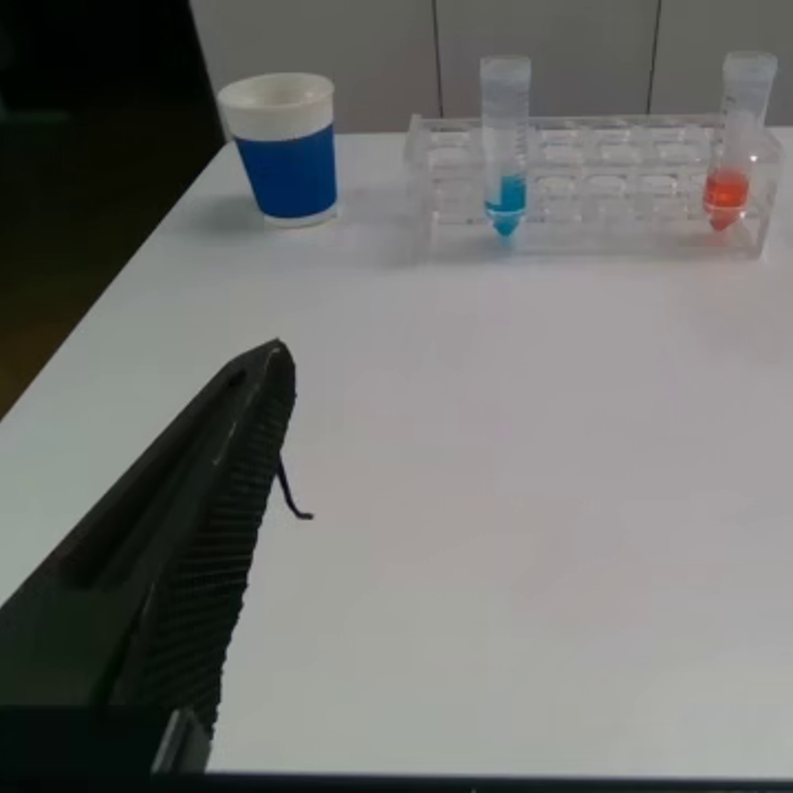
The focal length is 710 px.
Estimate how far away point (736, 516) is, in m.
0.314
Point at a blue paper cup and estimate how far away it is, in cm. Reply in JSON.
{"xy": [278, 106], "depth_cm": 46.1}
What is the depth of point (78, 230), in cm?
222.4
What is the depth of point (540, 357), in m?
0.400
